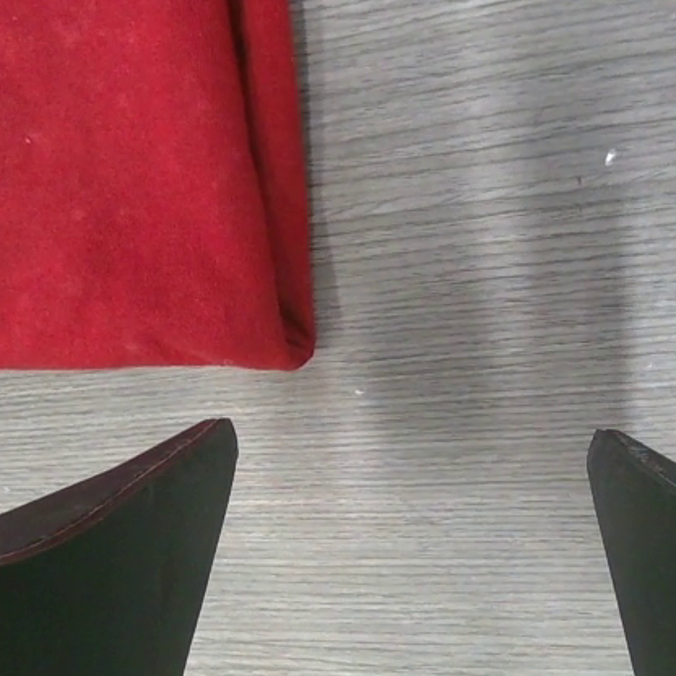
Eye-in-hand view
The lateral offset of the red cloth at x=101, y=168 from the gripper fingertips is 0.079 meters to the left.
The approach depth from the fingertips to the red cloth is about 0.061 meters.
